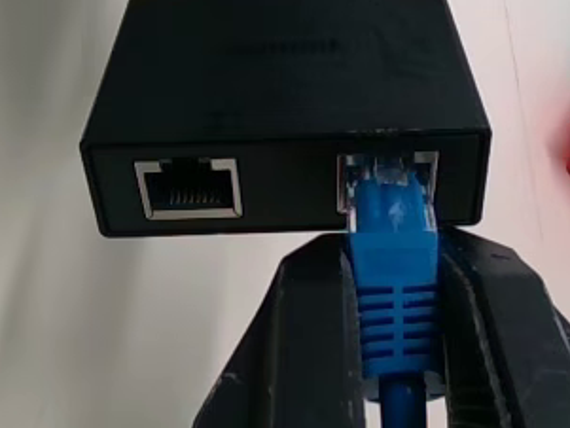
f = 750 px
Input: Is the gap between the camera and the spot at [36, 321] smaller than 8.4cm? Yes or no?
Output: No
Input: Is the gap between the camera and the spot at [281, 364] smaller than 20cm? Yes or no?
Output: Yes
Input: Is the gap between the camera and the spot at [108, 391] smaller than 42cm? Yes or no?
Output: Yes
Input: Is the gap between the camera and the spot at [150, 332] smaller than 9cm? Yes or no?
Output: No
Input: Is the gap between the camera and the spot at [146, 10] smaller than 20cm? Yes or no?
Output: Yes
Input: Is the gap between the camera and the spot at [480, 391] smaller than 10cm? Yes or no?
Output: Yes
